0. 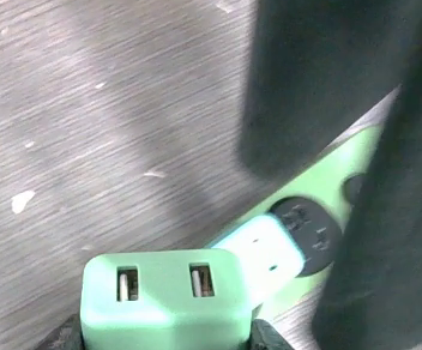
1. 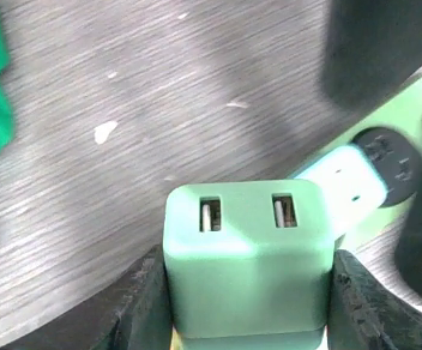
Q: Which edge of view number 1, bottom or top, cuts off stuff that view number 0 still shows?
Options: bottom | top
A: top
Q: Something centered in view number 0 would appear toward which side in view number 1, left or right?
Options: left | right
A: right
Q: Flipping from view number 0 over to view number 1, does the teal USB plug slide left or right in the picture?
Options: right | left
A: right
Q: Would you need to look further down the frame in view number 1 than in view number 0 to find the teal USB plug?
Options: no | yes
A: no
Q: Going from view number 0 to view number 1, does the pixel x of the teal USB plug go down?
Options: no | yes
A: no
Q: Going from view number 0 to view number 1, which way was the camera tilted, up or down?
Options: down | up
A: down
